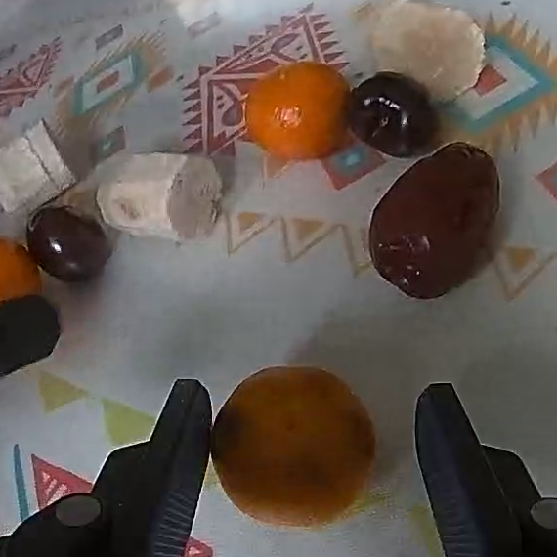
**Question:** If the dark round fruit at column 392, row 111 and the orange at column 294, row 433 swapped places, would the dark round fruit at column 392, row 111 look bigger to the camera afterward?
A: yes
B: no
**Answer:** A

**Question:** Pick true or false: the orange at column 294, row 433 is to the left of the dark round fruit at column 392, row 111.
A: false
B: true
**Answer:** B

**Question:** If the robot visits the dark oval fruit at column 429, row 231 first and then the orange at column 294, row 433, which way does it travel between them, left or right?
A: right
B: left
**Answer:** B

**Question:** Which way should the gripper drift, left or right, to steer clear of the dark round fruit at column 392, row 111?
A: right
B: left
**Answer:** B

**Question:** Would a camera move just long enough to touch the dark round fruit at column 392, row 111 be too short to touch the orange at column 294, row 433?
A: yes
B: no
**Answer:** B

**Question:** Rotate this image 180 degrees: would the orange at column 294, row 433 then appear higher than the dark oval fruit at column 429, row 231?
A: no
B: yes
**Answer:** B

